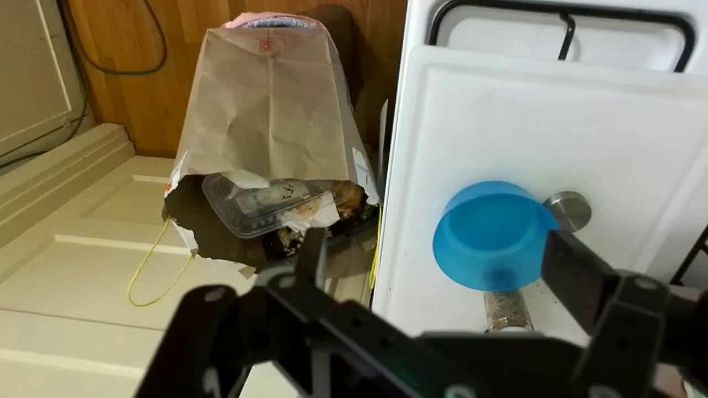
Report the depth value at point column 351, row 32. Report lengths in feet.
I'd say 4.0 ft.
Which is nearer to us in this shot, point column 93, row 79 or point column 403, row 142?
point column 403, row 142
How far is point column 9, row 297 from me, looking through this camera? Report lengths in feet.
I'd estimate 3.3 ft.
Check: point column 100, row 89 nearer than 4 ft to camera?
no
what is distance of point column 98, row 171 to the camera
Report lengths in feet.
4.9 ft.
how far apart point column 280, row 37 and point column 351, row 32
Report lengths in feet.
Straight line: 1.8 ft.
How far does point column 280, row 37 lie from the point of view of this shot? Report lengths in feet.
2.4 ft from the camera.
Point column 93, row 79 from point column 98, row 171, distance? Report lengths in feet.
It comes to 1.2 ft.
